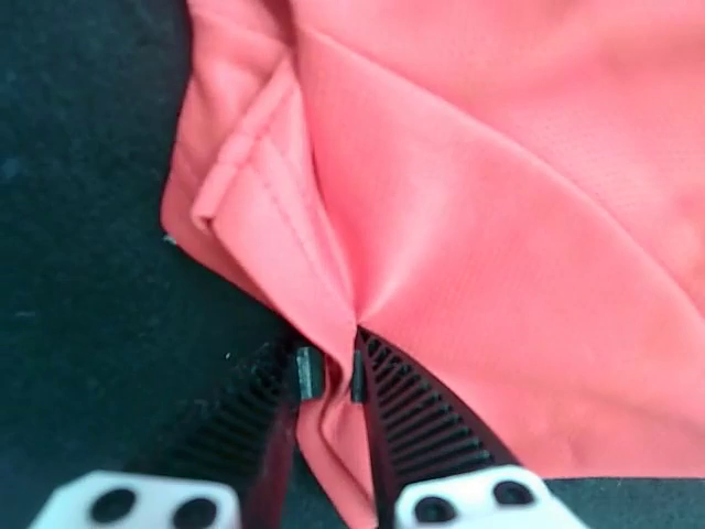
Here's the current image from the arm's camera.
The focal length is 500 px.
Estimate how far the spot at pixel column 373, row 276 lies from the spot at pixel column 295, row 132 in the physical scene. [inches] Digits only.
1.6
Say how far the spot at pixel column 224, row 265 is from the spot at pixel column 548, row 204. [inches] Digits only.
3.2
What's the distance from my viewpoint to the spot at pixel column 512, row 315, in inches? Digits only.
5.4
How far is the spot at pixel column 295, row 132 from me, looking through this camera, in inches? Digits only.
4.5
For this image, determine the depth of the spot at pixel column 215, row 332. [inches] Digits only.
5.2
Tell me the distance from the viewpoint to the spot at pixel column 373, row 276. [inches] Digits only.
5.1
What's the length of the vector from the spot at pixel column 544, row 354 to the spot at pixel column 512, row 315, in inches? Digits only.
0.6
